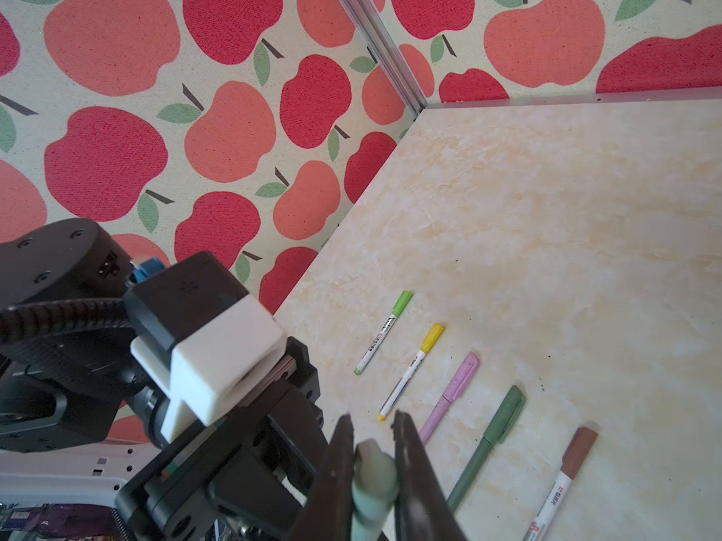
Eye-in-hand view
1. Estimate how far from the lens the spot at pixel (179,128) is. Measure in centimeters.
roughly 55 cm
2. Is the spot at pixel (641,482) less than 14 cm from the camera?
nope
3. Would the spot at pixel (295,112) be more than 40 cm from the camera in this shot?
yep
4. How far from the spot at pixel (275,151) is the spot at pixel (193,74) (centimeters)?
roughly 18 cm
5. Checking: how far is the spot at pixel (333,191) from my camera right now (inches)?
roughly 29 in
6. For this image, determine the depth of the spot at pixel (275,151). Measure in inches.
roughly 25 in
